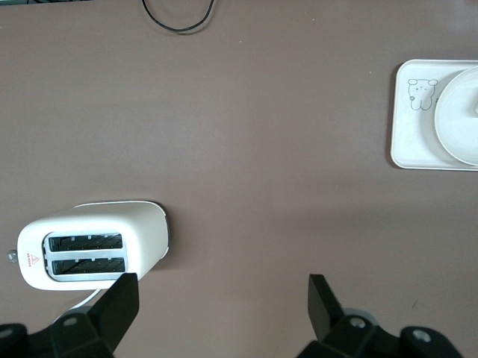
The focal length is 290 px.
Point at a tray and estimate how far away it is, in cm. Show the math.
Location: (412, 130)
Endpoints: (434, 60), (434, 168)
Apparent size = 168 − 60 = 108 px
True size ≈ 22.4 cm
Depth = focal length × true size / apparent size = 290 × 22.4 / 108 = 60.1 cm
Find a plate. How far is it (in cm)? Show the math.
Location: (455, 123)
Endpoints: (455, 76), (455, 158)
Apparent size = 158 − 76 = 82 px
True size ≈ 16.8 cm
Depth = focal length × true size / apparent size = 290 × 16.8 / 82 = 59.4 cm
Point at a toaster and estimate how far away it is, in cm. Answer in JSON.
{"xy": [89, 246], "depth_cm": 52.2}
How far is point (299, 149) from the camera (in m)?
0.616
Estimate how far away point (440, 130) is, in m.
0.598
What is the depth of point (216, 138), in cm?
62.2
